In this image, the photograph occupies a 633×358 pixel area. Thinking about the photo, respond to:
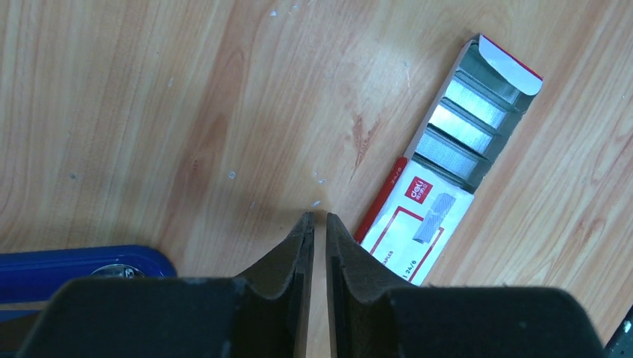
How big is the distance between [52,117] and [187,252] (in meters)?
0.077

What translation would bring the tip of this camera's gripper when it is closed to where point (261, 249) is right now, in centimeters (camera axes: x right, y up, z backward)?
(-2.7, -1.5, -0.4)

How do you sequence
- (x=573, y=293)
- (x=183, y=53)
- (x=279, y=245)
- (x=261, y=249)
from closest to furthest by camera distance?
1. (x=279, y=245)
2. (x=183, y=53)
3. (x=261, y=249)
4. (x=573, y=293)

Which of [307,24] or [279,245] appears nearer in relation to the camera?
[279,245]

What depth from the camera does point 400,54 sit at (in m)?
0.140

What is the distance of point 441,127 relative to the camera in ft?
0.479

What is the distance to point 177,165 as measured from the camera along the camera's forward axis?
138mm

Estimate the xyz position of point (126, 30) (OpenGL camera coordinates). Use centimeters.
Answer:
(-7.5, 5.8, -12.3)

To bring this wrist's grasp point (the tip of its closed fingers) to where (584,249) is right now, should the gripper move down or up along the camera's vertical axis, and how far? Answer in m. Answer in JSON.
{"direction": "down", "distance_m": 0.021}

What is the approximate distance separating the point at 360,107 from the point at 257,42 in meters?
0.051

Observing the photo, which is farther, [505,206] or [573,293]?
[573,293]

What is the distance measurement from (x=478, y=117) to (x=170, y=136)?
135 millimetres

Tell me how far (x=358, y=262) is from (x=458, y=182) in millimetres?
84

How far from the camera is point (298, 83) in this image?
0.137 meters

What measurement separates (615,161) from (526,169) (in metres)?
0.052

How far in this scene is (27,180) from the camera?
0.430 ft

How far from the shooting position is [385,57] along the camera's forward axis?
0.139 meters

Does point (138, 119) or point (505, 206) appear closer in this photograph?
point (138, 119)

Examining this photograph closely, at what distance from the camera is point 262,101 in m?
0.136

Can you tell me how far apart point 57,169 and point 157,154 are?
41 mm

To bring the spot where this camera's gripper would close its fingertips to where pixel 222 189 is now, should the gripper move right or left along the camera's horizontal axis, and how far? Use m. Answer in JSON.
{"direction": "left", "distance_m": 0.043}

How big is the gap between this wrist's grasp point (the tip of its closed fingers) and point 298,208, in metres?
0.011

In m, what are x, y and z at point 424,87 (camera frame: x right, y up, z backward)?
(0.046, 0.043, -0.145)

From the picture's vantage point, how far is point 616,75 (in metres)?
0.157

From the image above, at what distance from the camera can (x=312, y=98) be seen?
13.9cm

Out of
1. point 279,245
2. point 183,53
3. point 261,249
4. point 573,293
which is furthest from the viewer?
point 573,293

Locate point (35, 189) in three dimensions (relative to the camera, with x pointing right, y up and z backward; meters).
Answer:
(-0.119, -0.003, -0.132)
